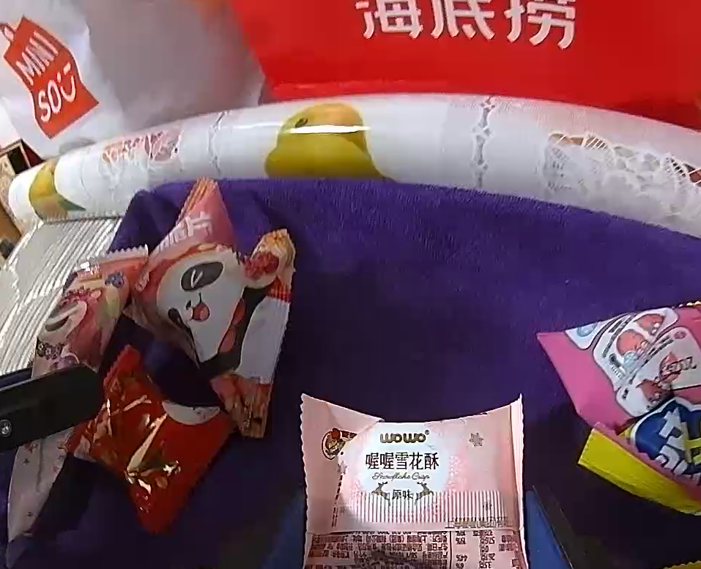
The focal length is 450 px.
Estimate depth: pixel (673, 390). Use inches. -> 3.2 in.
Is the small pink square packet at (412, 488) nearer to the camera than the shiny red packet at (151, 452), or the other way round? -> The small pink square packet.
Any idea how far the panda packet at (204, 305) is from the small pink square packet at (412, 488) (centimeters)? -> 9.0 cm.
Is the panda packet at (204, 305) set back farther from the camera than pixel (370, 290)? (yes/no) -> No.
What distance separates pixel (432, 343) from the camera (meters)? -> 0.165 m.
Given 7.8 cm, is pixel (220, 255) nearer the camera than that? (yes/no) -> No.
